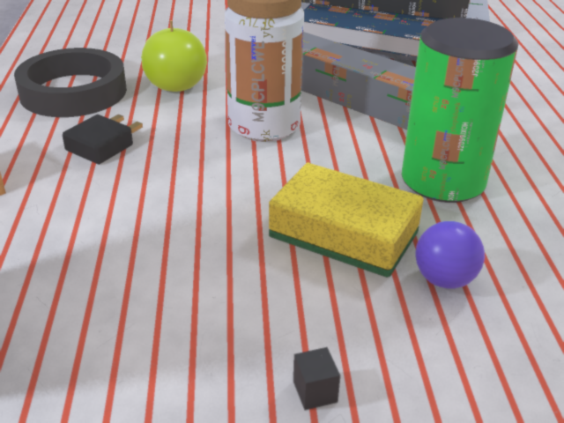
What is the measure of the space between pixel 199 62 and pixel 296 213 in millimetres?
243

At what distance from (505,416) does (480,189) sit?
202 millimetres

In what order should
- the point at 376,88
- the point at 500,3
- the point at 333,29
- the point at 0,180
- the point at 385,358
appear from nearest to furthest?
1. the point at 385,358
2. the point at 0,180
3. the point at 376,88
4. the point at 333,29
5. the point at 500,3

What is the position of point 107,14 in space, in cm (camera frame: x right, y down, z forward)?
(-20.6, -23.3, 83.0)

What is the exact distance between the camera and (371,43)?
71.2cm

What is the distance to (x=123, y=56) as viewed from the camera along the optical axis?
0.734 meters

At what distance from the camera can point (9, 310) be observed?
1.410 feet

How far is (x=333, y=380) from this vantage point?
1.198 ft

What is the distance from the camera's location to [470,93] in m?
0.472

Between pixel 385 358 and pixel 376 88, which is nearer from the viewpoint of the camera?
pixel 385 358

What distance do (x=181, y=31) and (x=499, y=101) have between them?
30.7cm

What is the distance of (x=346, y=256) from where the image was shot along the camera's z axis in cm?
46.7

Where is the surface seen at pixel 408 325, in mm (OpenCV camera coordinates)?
(76, 69, 425)

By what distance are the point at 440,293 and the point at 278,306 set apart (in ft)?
0.343

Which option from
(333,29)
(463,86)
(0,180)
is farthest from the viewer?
(333,29)

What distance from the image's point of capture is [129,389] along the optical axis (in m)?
0.383

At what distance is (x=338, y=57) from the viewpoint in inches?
25.49

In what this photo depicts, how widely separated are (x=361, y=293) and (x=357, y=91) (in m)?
0.246

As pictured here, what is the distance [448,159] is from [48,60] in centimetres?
39.9

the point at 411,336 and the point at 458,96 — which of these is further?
the point at 458,96

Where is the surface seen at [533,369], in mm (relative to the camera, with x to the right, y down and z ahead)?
(143, 90, 398)

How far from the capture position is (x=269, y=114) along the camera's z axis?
1.890 ft
